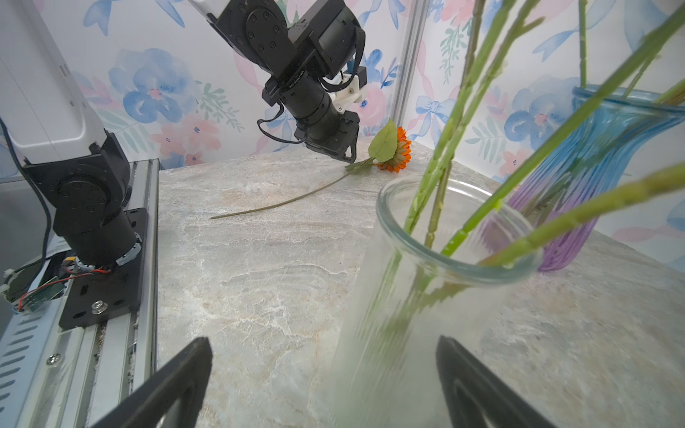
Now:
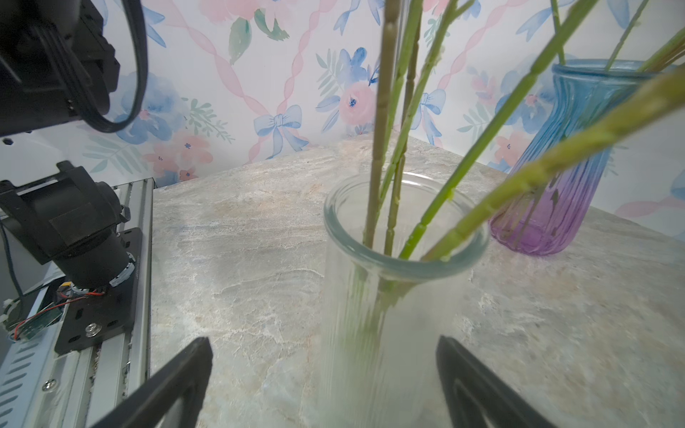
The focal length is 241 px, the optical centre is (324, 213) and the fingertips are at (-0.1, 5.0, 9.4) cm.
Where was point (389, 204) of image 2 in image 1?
[431, 209]
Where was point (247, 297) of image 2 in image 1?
[255, 288]
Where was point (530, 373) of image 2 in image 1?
[530, 383]
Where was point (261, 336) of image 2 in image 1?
[269, 327]
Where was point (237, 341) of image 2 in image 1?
[246, 330]
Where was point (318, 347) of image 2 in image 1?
[328, 342]
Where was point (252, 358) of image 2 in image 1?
[260, 348]
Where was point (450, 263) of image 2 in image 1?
[511, 270]
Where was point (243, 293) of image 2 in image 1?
[252, 283]
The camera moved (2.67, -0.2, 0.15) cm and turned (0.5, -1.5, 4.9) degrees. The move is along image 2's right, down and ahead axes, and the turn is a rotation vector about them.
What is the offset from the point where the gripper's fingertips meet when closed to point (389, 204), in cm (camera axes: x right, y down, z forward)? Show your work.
In image 1: (431, 209)
Lens distortion: small
Corrected for the turn = (431, 209) rotated by (-0.5, 1.5, -4.9) degrees = (438, 202)
Shift in x = 438 − 389 = 49 px
Pixels from centre = 438 − 324 = 114 px
Depth = (focal length × move right − pixels from centre × move ahead) / shift = (241 × 2.67 − 114 × 0.15) / 49 = (643.47 − 17.1) / 49 = 626.37 / 49 = 12.8 cm
Right of the camera = (x − centre x) × depth / focal length = (389 − 324) × 12.8 / 241 = 3.5 cm
Down from the camera = (y − centre y) × depth / focal length = (204 − 213) × 12.8 / 241 = -0.5 cm
Offset = (right, down, depth) − fingertips = (3.5, -0.5, 12.8) − (-0.1, 5.0, 9.4) = (3.6, -5.5, 3.4) cm
Would the fingertips close on that exact spot? no
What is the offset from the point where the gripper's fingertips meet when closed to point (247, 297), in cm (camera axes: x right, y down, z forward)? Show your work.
In image 1: (255, 288)
Lens distortion: small
Corrected for the turn = (255, 288) rotated by (-0.5, 1.5, -4.9) degrees = (268, 295)
Shift in x = 268 − 247 = 21 px
Pixels from centre = 268 − 324 = -56 px
Depth = (focal length × move right − pixels from centre × move ahead) / shift = (241 × 2.67 − (-56) × 0.15) / 21 = (643.47 − (-8.4)) / 21 = 651.87 / 21 = 31.0 cm
Right of the camera ≈ -9.9 cm
Down from the camera ≈ 10.2 cm
Offset = (right, down, depth) − fingertips = (-9.9, 10.2, 31.0) − (-0.1, 5.0, 9.4) = (-9.8, 5.2, 21.6) cm
Would the fingertips close on that exact spot? no
